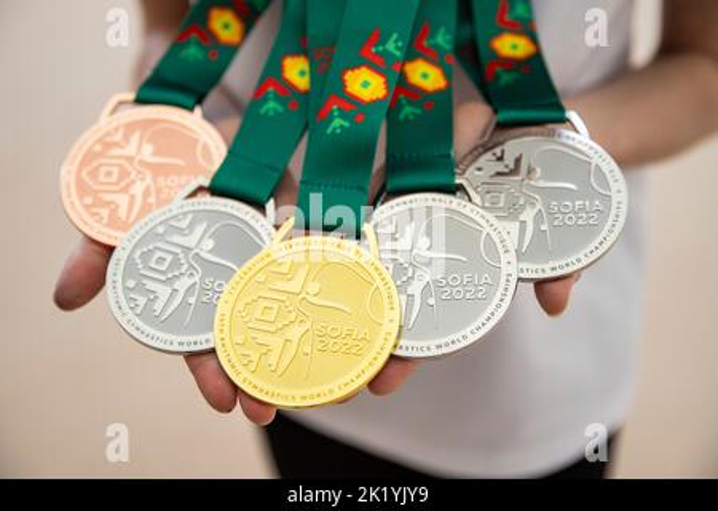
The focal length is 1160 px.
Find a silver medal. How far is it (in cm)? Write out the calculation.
Position in the image: (549, 197)
Edges: (481, 144), (610, 246)
Size in pixels = √((610 − 481)² + (246 − 144)²) = 164 px
Physical size ≈ 6.6 cm
Distance = focal length × physical size ÷ size in pixels = 1160 × 6.6 ÷ 164 = 46.7 cm
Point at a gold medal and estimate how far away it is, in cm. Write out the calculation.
Position in the image: (307, 320)
Edges: (224, 368), (390, 275)
Size in pixels = √((390 − 224)² + (368 − 275)²) = 190 px
Physical size ≈ 7.2 cm
Distance = focal length × physical size ÷ size in pixels = 1160 × 7.2 ÷ 190 = 44.0 cm
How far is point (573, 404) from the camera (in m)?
0.55
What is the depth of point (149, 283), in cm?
45.8
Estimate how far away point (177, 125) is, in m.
0.51
